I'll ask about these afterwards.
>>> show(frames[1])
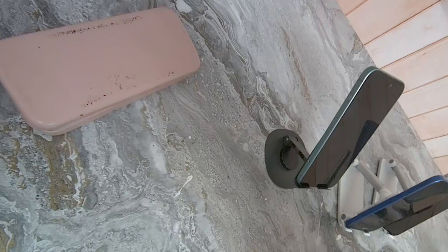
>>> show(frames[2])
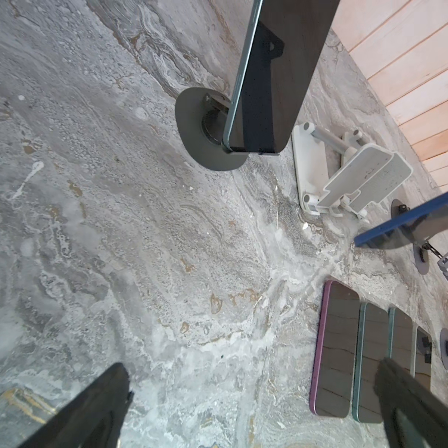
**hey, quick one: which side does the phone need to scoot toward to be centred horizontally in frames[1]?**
Left

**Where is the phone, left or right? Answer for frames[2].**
Right

